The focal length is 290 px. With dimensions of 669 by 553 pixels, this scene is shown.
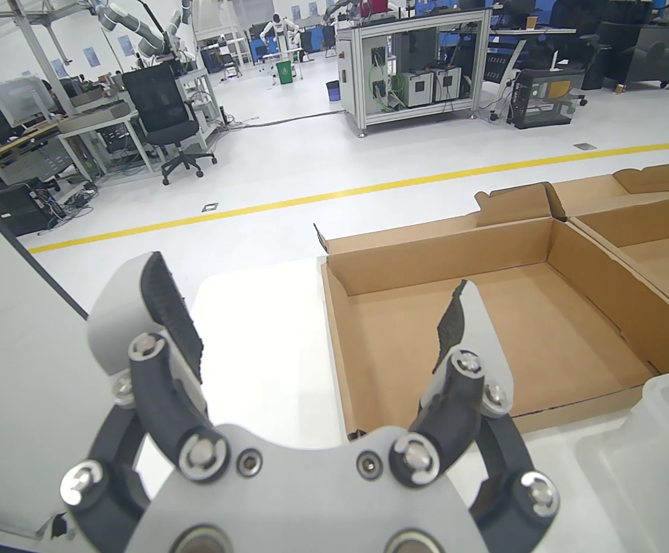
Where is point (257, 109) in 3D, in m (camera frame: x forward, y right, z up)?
(4.117, -1.175, 2.552)

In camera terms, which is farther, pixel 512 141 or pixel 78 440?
pixel 512 141

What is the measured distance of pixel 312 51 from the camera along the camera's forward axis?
5.633 metres

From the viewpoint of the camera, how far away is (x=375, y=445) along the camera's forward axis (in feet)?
0.206

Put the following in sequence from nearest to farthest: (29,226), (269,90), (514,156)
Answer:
(514,156) → (29,226) → (269,90)

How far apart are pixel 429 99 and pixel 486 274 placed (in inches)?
118.31

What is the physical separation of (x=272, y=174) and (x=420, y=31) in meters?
2.136

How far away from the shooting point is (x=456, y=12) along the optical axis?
2.373m

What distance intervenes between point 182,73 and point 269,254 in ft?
9.457

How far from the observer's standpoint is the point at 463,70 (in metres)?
2.801

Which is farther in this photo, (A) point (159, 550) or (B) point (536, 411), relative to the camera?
(B) point (536, 411)

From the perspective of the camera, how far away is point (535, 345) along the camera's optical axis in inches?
12.70

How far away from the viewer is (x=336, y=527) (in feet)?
0.163

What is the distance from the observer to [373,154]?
2492mm

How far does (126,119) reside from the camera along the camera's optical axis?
8.274 feet

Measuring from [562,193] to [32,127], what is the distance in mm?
4497

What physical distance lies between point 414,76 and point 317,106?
163.0cm

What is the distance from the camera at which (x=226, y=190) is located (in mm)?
2380

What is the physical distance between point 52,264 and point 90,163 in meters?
1.992

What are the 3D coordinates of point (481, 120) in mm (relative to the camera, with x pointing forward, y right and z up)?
(2763, 1435, 1515)

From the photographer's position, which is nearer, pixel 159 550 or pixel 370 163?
pixel 159 550

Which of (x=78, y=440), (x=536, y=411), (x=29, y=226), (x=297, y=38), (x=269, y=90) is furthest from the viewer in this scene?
(x=297, y=38)

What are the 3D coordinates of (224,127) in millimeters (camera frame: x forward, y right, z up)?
(3762, -1543, 2100)
